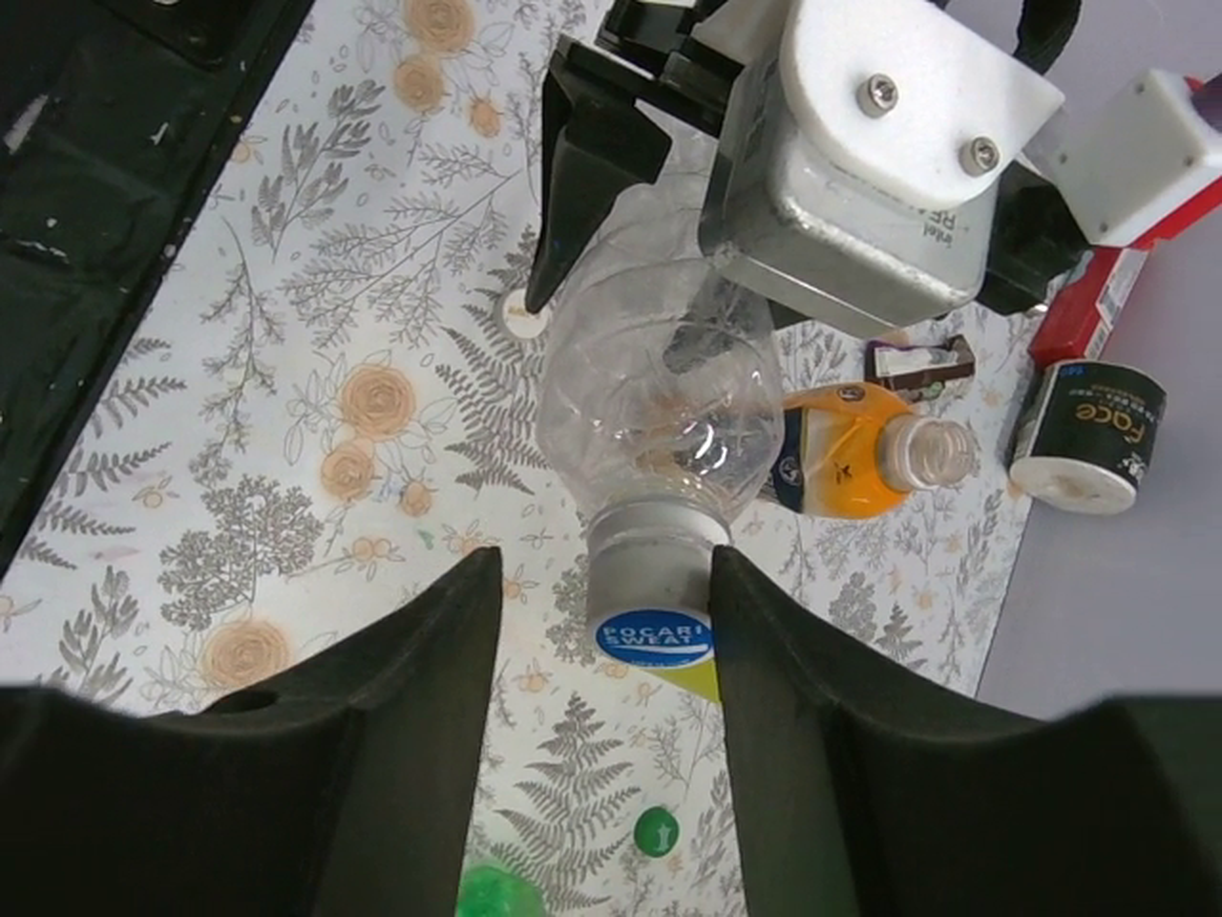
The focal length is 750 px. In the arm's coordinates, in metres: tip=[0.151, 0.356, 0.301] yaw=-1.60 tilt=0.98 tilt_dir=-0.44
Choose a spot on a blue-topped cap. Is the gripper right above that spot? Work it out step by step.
Blue-topped cap: at (650, 616)
Going straight down, the gripper lands at: (604, 563)
Offset right in the picture ~ 0.005 m
Offset up in the picture ~ -0.010 m
Picture right, in the arm's axes = (cos(yaw), sin(yaw)) = (cos(-1.60), sin(-1.60)) = (-0.029, -1.000)
Picture up, in the arm's axes = (-sin(yaw), cos(yaw)) = (1.000, -0.029)
Move = offset right * picture right + offset up * picture up = 0.005 * (-0.029, -1.000) + (-0.010) * (1.000, -0.029) = (-0.010, -0.005) m
Goal = tip + move = (0.151, 0.356) + (-0.010, -0.005) = (0.141, 0.351) m
Length of the move = sqrt((-0.010)**2 + (-0.005)**2) = 0.011 m
Lined up (within 0.02 m)? 0.011 < 0.02, so yes
